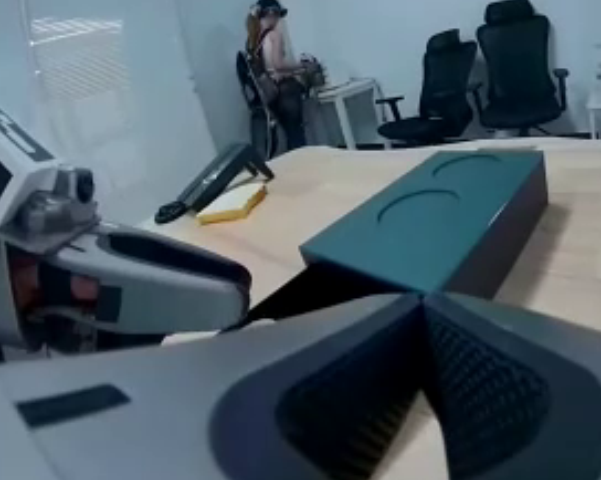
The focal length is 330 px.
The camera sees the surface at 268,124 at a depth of 2.56 metres.
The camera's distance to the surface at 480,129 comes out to 2.26 metres.
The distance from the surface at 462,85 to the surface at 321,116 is 1.74 metres.
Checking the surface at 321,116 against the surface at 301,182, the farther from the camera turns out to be the surface at 321,116.
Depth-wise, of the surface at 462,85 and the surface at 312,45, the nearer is the surface at 462,85.
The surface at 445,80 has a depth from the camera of 2.02 metres.
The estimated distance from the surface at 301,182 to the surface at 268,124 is 1.98 metres.
